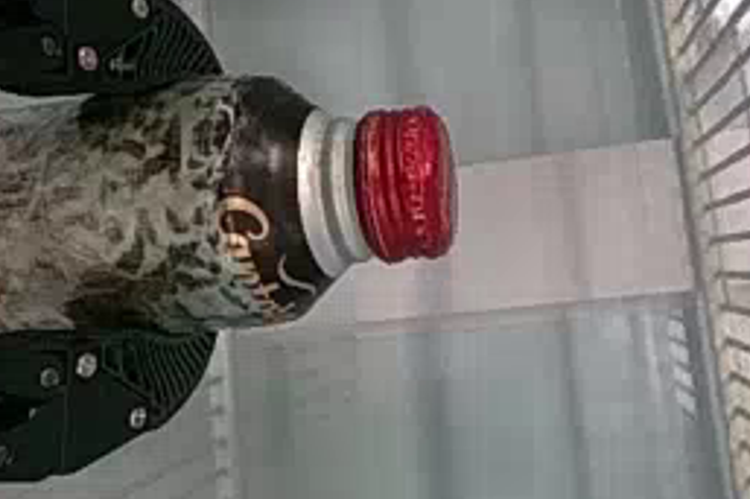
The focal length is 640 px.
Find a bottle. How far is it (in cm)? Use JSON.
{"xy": [170, 211], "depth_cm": 12.4}
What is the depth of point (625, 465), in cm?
34.8
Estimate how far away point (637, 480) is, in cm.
34.6
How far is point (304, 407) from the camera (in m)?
0.384
